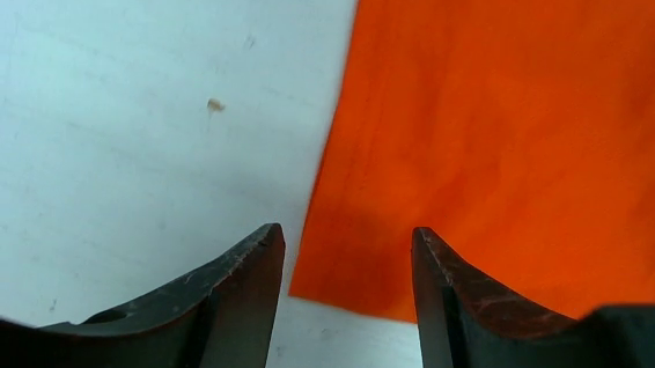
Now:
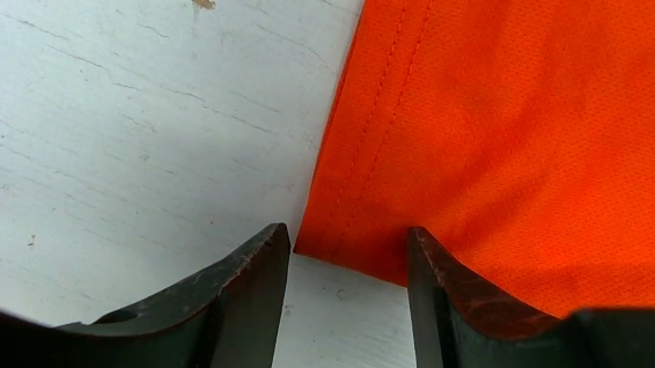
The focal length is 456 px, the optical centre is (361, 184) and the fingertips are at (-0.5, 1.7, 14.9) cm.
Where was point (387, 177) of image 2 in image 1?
[362, 226]
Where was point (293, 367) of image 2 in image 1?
out of view
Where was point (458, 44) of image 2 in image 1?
[406, 129]
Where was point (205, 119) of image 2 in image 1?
[214, 193]
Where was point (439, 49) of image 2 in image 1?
[392, 133]
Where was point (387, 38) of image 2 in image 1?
[354, 127]
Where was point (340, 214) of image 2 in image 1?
[327, 256]
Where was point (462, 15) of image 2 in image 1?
[406, 109]
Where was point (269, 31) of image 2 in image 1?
[265, 126]
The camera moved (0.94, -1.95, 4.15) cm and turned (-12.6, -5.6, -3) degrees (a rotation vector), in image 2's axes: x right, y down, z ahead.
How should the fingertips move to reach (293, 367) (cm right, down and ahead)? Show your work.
Same point in image 1: out of view, so can't triangulate
Depth ≈ 17.1 cm
Right of the camera = (x - centre x) · depth / focal length = (293 - 361) · 17.1 / 456 = -2.6 cm
Down from the camera = (y - centre y) · depth / focal length = (367 - 184) · 17.1 / 456 = 6.9 cm
Offset = (right, down, depth) - fingertips = (-2.6, 6.9, 17.1) - (-0.5, 1.7, 14.9) = (-2.1, 5.2, 2.2) cm
Between the fingers? no
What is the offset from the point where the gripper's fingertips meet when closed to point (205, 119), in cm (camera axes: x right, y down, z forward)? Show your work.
Same point in image 1: (214, 193)
Lens distortion: small
Corrected for the turn = (214, 193) rotated by (12.6, 5.6, 3) degrees = (262, 86)
Parallax in x = 262 - 205 = 57 px
Pixels from centre = 262 - 361 = -99 px
Depth = (focal length · move right - pixels from centre · move ahead) / parallax = (456 · 0.94 - (-99) · 4.15) / 57 = (428.64 - (-410.85)) / 57 = 839.49 / 57 = 14.7 cm
Right of the camera = (x - centre x) · depth / focal length = (205 - 361) · 14.7 / 456 = -5.0 cm
Down from the camera = (y - centre y) · depth / focal length = (119 - 184) · 14.7 / 456 = -2.1 cm
Offset = (right, down, depth) - fingertips = (-5.0, -2.1, 14.7) - (-0.5, 1.7, 14.9) = (-4.5, -3.8, -0.2) cm
Between the fingers? no
